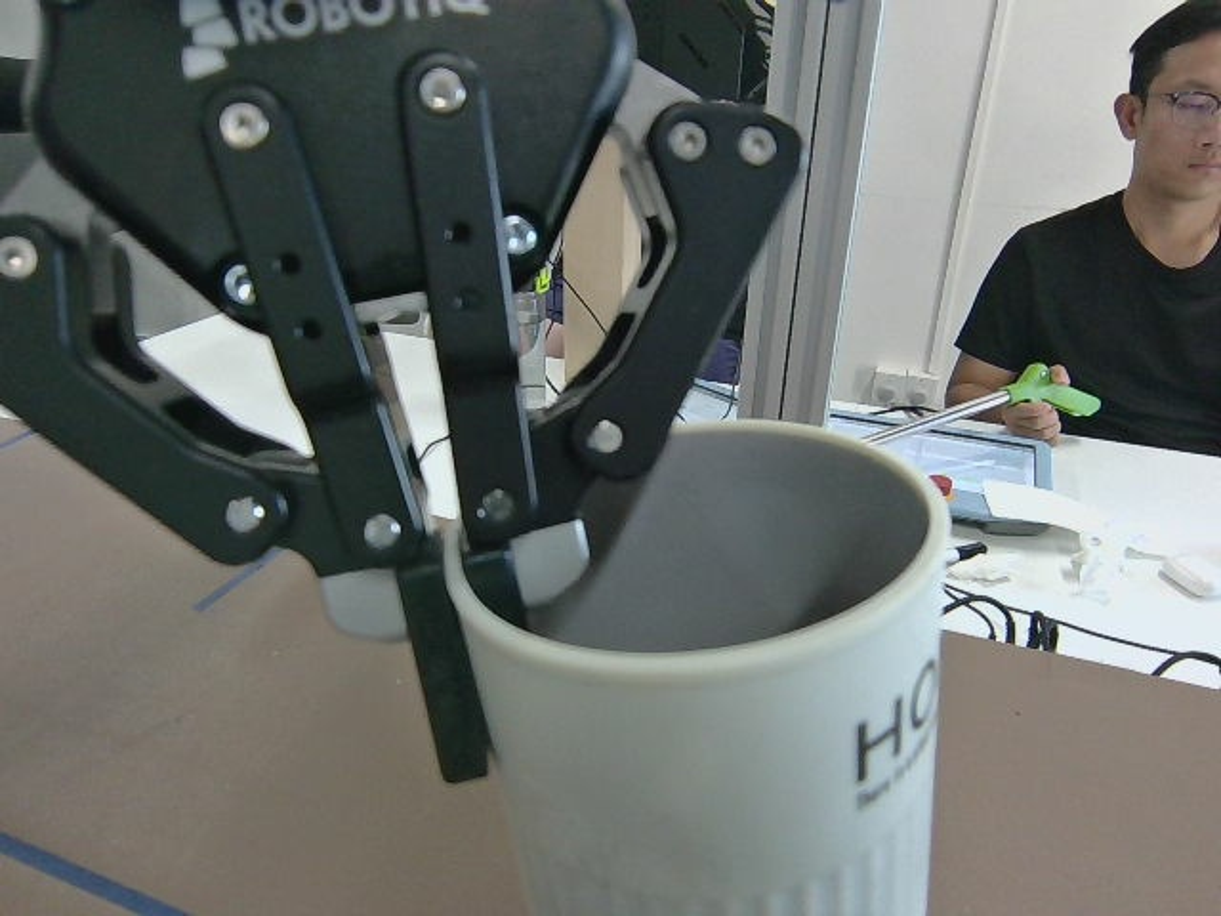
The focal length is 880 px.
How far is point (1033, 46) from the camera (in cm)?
208.3
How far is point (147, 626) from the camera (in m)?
0.650
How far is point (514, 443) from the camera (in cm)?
14.4
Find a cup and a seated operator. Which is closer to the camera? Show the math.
Cup: at (725, 747), depth ≈ 12.1 cm
Seated operator: at (1128, 289), depth ≈ 131.8 cm
Compare the depths: 12.1 < 131.8
Closer to the camera: cup
